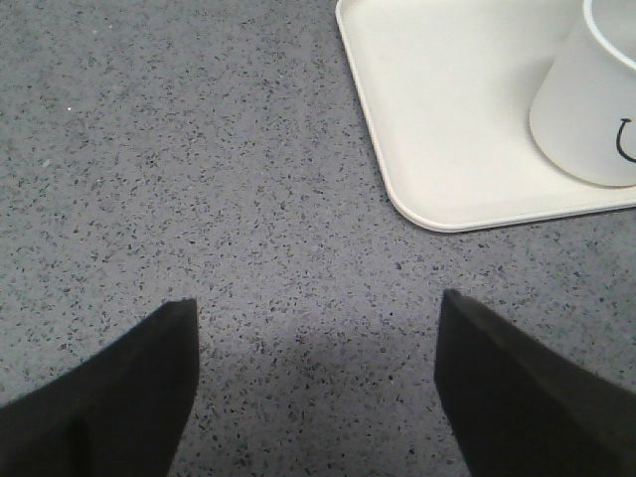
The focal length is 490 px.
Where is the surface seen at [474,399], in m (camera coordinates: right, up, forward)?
(0.031, -0.036, 0.097)

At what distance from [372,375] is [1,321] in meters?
0.19

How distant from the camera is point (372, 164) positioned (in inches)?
12.03

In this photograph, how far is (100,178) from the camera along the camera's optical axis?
0.958 ft

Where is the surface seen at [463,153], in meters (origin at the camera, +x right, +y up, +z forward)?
(0.092, 0.040, 0.311)

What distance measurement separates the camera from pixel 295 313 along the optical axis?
0.834 feet

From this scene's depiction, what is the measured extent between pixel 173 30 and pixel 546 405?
36.0 cm

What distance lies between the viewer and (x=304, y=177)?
0.979 feet

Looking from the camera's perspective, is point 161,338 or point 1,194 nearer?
point 161,338

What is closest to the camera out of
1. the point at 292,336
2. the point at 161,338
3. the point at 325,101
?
the point at 161,338

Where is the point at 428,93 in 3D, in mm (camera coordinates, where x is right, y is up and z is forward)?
(76, 84, 337)

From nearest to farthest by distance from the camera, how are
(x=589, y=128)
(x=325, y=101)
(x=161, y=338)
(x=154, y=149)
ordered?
(x=161, y=338) < (x=589, y=128) < (x=154, y=149) < (x=325, y=101)

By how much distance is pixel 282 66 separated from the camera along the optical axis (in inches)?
13.67

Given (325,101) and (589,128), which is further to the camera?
(325,101)

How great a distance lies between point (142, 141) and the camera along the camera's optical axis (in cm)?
30.8

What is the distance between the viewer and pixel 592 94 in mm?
260

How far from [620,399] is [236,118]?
0.929ft

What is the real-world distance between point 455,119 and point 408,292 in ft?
0.43

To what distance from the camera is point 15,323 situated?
24.6cm

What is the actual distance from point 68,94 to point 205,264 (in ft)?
0.52

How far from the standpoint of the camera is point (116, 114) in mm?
318

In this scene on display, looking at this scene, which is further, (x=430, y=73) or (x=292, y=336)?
(x=430, y=73)

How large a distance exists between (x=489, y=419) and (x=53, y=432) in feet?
0.23
